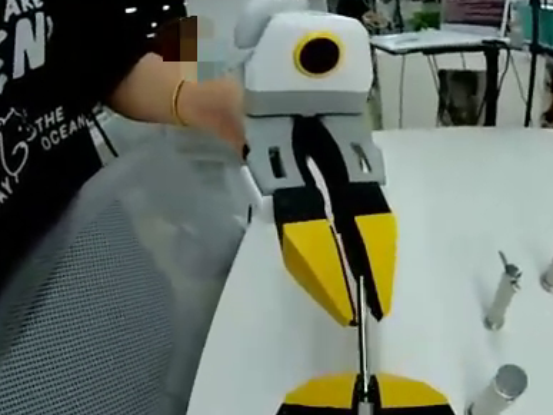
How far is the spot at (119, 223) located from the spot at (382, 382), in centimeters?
27.3 cm

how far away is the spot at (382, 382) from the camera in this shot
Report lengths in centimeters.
9.2 cm

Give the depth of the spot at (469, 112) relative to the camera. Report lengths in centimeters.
188.3 cm

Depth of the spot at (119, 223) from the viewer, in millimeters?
275 mm

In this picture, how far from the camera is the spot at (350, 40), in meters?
0.144 m

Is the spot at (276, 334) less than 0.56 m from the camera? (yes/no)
yes

